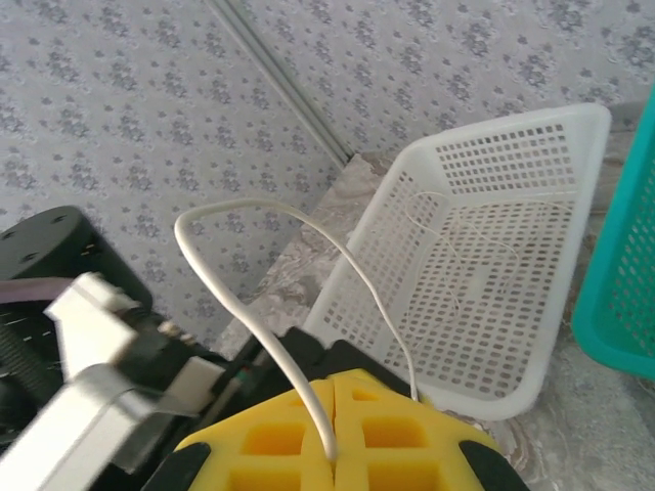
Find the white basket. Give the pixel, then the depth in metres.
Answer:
(491,286), 0.465 metres

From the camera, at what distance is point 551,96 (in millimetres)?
538

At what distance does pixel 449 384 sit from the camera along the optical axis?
0.422 metres

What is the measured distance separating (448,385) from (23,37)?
2.515 feet

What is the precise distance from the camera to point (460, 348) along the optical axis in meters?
0.441

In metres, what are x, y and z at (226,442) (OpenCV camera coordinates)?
(-0.016, 0.032, 0.064)

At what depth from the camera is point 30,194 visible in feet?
2.040

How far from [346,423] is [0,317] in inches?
6.07

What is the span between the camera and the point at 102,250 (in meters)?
0.179

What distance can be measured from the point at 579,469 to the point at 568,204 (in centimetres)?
28.8

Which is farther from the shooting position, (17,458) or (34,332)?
(34,332)

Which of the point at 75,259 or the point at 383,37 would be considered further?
the point at 383,37

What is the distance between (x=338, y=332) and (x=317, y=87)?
0.552m

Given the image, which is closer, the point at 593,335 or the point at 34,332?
the point at 34,332

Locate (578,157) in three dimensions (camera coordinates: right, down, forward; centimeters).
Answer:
(28.2, -10.0, 44.7)

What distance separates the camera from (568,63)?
48.9cm

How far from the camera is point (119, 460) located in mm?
111

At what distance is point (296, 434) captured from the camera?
0.233 feet

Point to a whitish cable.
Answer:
[256, 332]
